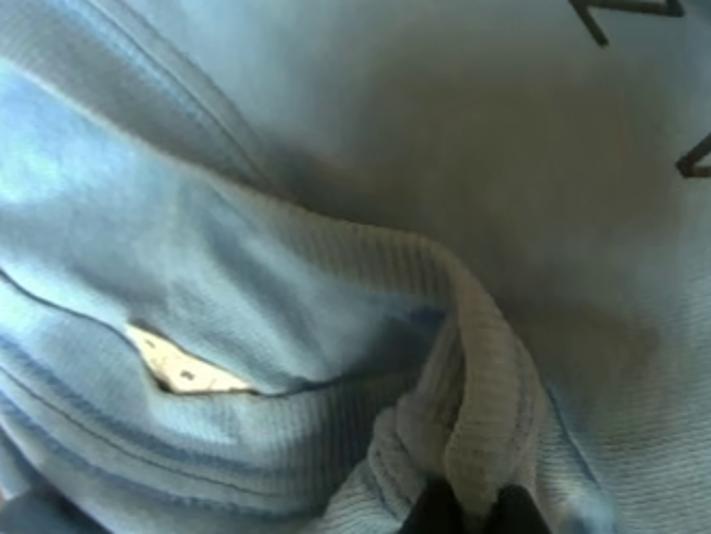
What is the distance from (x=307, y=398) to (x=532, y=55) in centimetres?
9.3

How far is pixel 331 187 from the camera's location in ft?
0.54

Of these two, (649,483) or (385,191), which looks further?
(385,191)

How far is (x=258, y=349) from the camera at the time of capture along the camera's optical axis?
16.7 centimetres

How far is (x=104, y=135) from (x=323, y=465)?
0.09 m

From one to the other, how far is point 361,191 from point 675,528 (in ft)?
0.33

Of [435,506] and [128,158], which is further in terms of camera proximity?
[128,158]

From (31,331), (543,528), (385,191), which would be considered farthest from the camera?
(31,331)

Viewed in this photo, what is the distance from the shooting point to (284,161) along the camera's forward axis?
164 mm

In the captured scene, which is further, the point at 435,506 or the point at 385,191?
the point at 385,191

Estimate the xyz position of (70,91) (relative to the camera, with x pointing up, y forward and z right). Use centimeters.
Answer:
(3.8, 16.4, -6.1)

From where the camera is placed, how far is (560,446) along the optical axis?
0.475ft

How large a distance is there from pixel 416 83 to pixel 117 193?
72mm

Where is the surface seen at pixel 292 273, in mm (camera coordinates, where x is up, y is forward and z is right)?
(-1, 161, -13)

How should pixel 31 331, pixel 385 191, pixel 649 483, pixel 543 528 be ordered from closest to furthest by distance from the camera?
pixel 543 528 → pixel 649 483 → pixel 385 191 → pixel 31 331

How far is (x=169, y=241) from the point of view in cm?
16.8

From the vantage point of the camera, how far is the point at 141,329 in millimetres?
173

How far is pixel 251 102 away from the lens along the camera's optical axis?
0.535 feet

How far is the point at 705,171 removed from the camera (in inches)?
5.43

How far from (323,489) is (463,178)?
0.266 ft

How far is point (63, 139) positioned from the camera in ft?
0.56

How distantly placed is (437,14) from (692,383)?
0.10 metres

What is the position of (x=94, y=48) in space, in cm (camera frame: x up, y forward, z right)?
(4.8, 16.4, -5.6)
